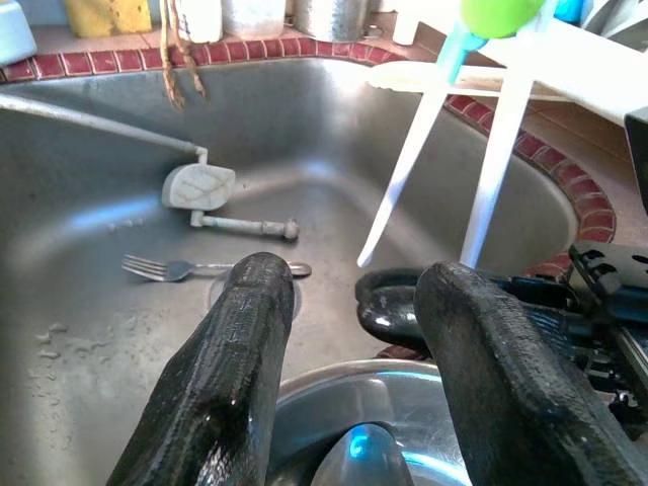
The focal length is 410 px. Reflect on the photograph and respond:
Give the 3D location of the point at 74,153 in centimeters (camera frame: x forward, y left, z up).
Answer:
(35.0, 22.0, 7.7)

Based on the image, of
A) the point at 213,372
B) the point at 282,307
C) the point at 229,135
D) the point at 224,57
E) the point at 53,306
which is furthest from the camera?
the point at 229,135

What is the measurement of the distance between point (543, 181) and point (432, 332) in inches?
10.96

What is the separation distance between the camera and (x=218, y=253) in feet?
1.352

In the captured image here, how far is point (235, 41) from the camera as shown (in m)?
0.404

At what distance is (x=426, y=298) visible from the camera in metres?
0.100

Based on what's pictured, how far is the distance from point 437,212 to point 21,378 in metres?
0.383

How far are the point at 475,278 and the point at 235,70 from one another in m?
0.381

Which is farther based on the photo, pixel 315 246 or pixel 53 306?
pixel 315 246

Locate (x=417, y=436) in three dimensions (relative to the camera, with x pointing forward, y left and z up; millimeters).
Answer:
(139, -31, -67)

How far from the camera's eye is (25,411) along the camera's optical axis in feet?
0.918

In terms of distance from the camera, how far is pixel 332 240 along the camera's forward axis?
45.2 cm

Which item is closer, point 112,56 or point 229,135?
point 112,56

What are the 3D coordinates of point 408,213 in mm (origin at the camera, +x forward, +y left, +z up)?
(452, -90, 32)

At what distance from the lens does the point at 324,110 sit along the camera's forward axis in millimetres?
468

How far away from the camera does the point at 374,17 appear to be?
0.463m

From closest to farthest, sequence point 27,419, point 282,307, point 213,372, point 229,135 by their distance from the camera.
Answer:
point 213,372 < point 282,307 < point 27,419 < point 229,135

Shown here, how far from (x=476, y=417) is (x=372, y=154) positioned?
0.423m

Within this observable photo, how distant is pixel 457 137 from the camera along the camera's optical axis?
15.00 inches

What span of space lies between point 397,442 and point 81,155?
35.5 centimetres

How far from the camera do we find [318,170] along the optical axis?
50.6 cm

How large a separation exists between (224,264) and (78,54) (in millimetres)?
217

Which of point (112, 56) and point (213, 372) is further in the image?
point (112, 56)
